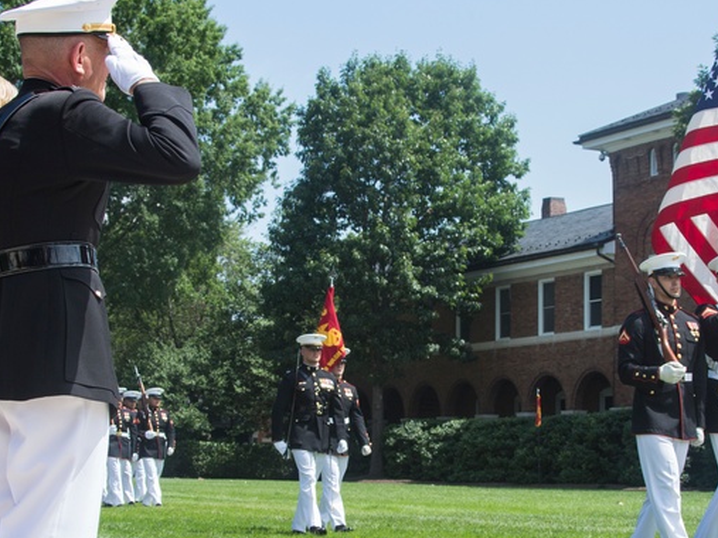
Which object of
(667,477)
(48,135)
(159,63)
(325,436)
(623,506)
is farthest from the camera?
(159,63)

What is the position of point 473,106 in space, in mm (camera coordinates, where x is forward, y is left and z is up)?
(59301, -4602, 6494)

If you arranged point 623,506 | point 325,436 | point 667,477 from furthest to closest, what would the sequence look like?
1. point 623,506
2. point 325,436
3. point 667,477

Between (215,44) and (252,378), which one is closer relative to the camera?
(215,44)

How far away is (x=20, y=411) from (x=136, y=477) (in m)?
23.7

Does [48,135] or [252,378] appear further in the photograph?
[252,378]

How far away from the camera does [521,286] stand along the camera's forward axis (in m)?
54.4

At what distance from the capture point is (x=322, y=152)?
53.5 m

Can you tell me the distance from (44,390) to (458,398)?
5409 cm

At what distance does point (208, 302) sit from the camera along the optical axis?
60.9 metres

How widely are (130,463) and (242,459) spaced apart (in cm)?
2379

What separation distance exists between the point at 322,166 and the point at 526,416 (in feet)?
45.3

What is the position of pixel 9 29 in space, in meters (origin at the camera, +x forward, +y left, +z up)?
(38.38, 9.07, 6.22)

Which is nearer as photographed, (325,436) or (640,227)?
(325,436)

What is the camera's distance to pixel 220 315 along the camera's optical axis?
58.6m

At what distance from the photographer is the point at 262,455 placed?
49522 millimetres

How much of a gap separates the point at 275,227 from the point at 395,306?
528 centimetres

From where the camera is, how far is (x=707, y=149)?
491 inches

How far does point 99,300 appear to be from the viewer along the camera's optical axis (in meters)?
4.19

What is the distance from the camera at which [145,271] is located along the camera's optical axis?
43169mm

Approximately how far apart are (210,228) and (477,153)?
58.9 ft

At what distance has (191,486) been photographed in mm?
37197

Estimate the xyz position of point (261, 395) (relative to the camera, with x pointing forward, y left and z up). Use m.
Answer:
(54.47, 3.63, -4.71)
